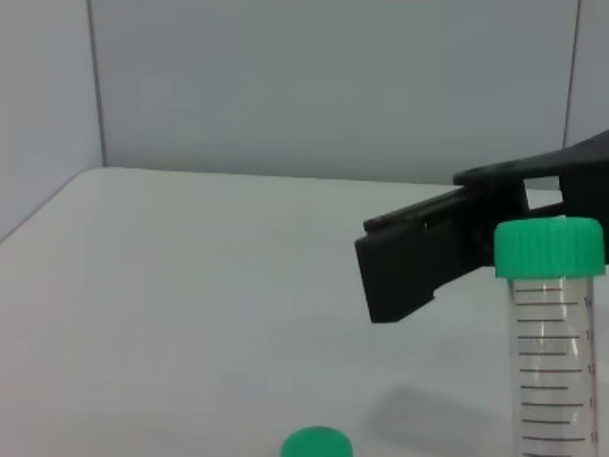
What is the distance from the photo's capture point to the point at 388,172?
762 mm

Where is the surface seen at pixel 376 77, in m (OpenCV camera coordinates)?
(0.055, -0.116, 0.725)

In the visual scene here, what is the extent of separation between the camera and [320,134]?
75.6cm

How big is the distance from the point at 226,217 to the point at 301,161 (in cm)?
10.6

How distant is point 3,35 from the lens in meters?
0.620

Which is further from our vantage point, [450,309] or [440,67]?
[440,67]

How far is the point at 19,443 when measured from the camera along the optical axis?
45.5 centimetres

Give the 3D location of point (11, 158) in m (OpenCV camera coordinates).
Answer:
(-0.198, -0.048, 0.649)

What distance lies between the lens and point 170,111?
2.526ft

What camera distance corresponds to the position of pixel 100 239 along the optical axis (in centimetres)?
65.7

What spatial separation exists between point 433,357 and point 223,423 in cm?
12.6

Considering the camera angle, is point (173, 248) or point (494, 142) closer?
point (173, 248)

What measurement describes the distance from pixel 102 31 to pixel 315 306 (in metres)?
0.313

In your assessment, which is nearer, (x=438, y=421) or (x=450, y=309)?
(x=438, y=421)

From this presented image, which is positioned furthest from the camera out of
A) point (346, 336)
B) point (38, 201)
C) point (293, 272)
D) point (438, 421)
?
point (38, 201)

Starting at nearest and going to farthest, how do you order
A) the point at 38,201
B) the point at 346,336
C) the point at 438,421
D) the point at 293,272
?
the point at 438,421 → the point at 346,336 → the point at 293,272 → the point at 38,201

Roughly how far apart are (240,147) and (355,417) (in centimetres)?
34.9

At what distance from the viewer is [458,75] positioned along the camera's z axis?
0.713 meters

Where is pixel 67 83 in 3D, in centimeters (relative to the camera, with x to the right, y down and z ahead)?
(-17.9, -11.0, 72.2)

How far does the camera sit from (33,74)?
666mm

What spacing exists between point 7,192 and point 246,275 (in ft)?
0.576

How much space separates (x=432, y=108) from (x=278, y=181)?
0.442ft

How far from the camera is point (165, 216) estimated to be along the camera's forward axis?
2.276 ft
